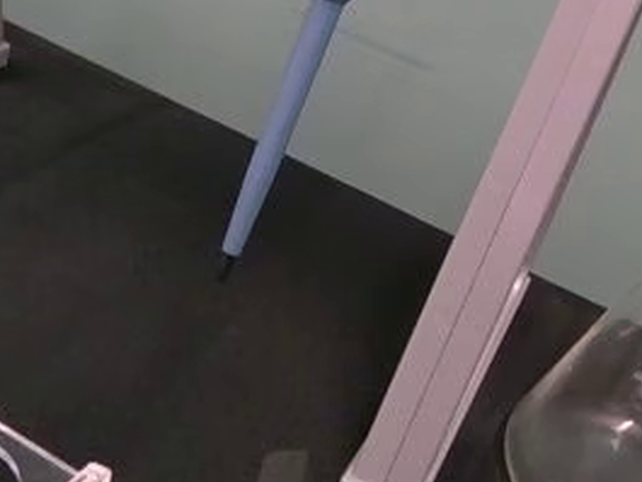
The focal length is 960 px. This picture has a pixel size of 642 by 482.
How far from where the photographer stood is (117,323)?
1.172 feet

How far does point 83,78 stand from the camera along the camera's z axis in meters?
0.498

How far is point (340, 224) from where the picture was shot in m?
0.447

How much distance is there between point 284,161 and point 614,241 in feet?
1.093

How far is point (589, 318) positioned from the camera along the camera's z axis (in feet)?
1.412

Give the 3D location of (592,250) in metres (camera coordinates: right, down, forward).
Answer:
(0.209, 0.008, 0.719)

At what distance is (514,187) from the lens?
0.267m

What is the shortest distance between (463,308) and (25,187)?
0.212m

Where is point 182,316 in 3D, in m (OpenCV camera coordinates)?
(-0.050, 0.027, 0.368)

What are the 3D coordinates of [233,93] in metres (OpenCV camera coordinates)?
(-0.072, -0.125, 0.808)

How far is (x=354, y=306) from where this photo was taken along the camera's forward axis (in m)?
0.399

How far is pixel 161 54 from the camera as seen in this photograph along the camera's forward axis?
0.824 metres

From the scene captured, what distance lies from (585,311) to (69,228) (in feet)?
0.745

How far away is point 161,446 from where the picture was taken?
0.315 metres

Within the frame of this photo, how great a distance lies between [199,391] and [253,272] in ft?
0.243

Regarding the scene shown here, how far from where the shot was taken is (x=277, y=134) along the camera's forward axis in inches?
10.80
